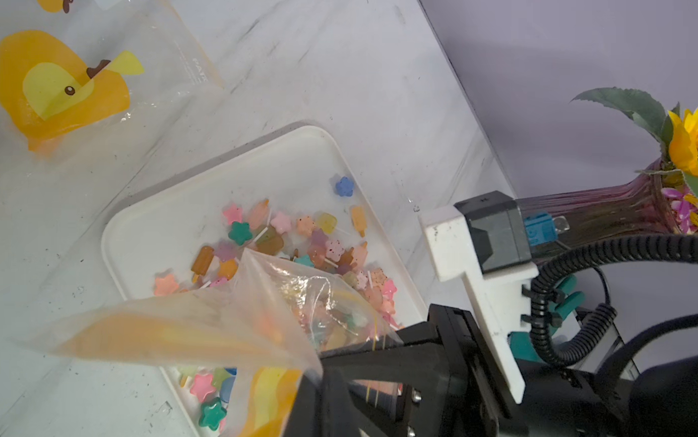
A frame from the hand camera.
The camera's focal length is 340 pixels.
Prompt: How much more remote from the camera is pixel <532, 159> than pixel <680, 84>, in m?
Response: 0.171

Prompt: depth from camera for pixel <358, 82>
Measure in m.
Response: 0.471

Prompt: Depth-wise, which is further back, pixel <394, 420> or pixel <27, 330>?
Response: pixel <27, 330>

Prompt: depth of pixel <30, 262>
Measure in m.
Response: 0.271

Prompt: How far is pixel <523, 46> from me, looking through this camera, in m?
Response: 0.538

